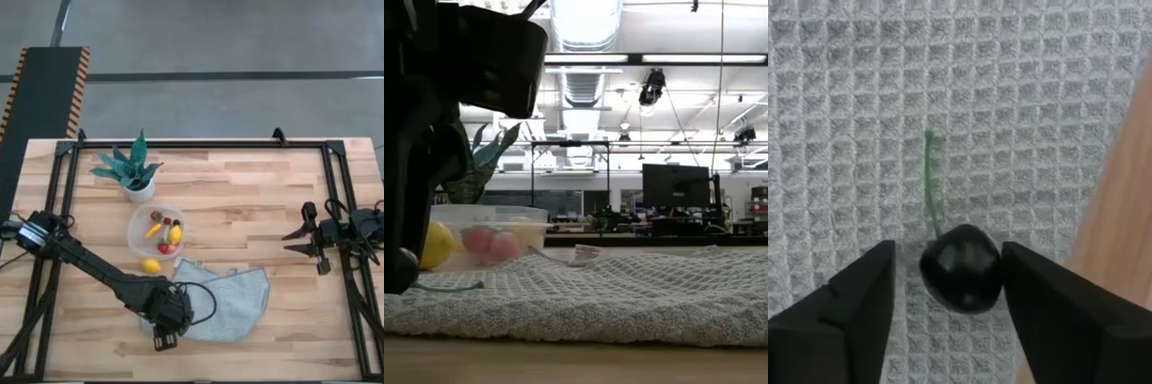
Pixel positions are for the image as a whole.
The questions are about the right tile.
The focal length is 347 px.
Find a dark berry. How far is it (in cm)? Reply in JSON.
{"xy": [962, 266], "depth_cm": 9.9}
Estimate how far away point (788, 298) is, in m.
0.113
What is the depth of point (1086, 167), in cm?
12.3
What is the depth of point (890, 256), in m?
0.092
